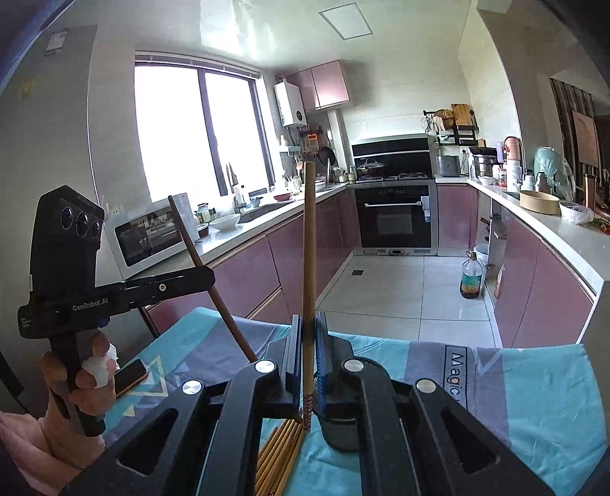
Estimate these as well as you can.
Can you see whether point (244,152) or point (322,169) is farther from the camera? point (322,169)
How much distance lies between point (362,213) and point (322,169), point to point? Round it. 0.8 m
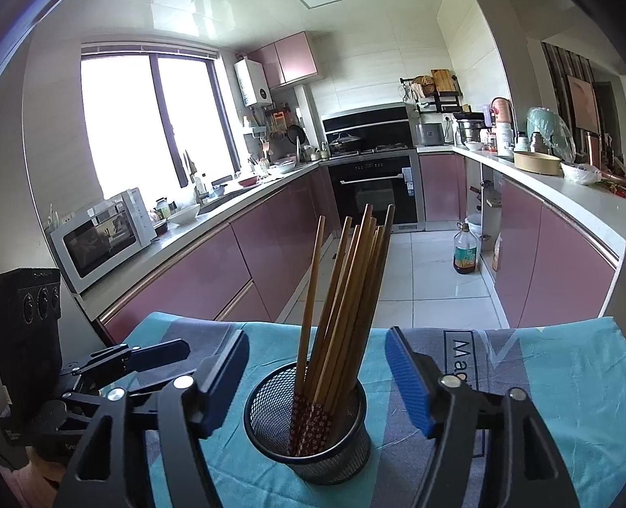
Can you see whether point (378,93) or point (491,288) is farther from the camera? point (378,93)
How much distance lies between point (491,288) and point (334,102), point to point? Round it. 2.3 m
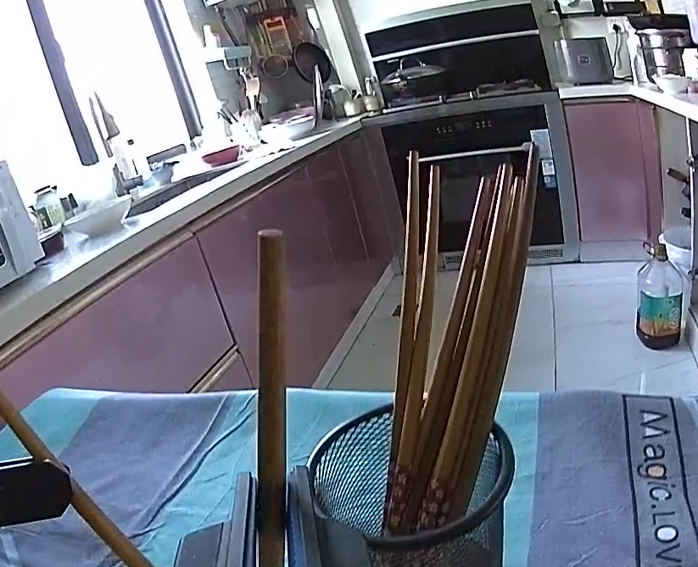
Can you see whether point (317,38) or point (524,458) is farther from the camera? point (317,38)
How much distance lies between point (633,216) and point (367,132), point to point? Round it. 1.2 m
